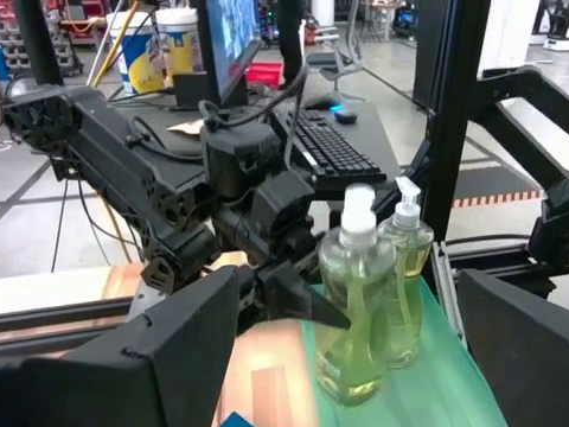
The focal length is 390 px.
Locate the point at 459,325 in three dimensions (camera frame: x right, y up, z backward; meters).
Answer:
(0.232, -0.149, -0.488)

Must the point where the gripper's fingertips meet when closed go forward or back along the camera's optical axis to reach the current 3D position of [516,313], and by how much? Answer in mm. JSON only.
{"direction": "back", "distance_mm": 33}

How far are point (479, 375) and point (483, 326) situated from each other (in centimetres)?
41.9

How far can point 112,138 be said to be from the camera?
444 mm

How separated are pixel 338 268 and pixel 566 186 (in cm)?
46.3

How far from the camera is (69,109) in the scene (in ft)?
1.456

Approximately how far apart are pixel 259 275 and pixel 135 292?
0.375 m

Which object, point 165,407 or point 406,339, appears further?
point 406,339

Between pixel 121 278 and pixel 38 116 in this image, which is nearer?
pixel 38 116

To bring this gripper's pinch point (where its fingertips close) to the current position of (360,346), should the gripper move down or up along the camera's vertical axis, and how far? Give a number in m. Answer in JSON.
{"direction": "down", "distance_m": 0.100}

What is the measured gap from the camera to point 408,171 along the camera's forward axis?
501mm

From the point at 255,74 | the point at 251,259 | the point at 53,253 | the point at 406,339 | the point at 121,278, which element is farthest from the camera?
the point at 53,253

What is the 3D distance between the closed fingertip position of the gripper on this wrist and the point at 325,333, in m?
0.261

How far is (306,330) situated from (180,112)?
66.2 cm

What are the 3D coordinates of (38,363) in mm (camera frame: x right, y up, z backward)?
(-25, -15, -41)

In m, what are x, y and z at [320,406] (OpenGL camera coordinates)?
(0.043, -0.227, -0.447)

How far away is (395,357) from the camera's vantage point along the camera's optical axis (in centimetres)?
46.2

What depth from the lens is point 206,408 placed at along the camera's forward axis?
8.5 centimetres

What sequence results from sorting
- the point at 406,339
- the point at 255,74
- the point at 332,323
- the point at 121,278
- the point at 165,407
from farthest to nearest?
1. the point at 255,74
2. the point at 121,278
3. the point at 406,339
4. the point at 332,323
5. the point at 165,407

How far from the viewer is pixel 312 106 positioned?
117.9 cm

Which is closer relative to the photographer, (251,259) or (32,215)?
(251,259)

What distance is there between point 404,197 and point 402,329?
169mm

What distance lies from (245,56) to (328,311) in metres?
0.803

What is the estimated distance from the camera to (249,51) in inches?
39.34

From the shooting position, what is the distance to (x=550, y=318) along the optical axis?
7.0 centimetres

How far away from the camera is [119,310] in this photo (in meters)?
0.594

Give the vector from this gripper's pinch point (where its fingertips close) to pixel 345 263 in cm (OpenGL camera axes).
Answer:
(2.8, -1.9, -19.0)
